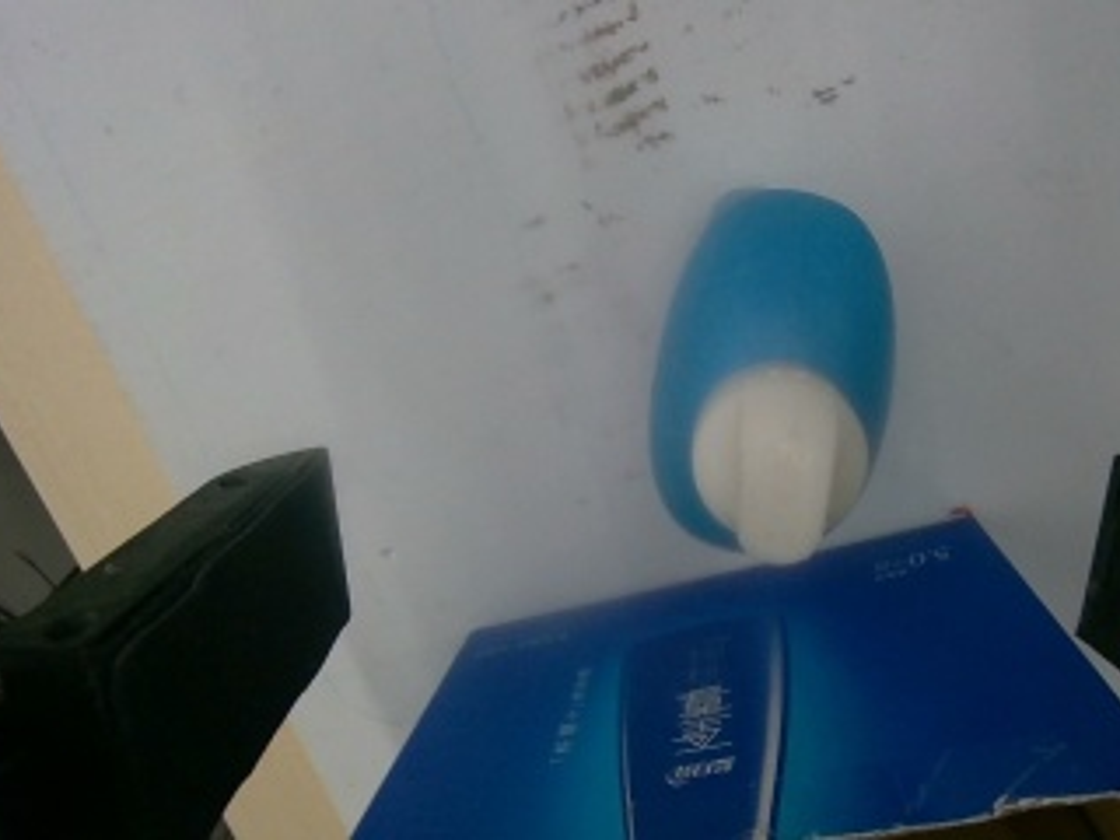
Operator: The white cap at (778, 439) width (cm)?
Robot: 3.2 cm
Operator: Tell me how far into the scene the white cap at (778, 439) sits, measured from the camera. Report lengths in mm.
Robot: 135 mm
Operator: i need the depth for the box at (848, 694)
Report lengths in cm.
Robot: 25.0 cm
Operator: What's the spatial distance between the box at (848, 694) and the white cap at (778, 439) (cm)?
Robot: 15.1 cm
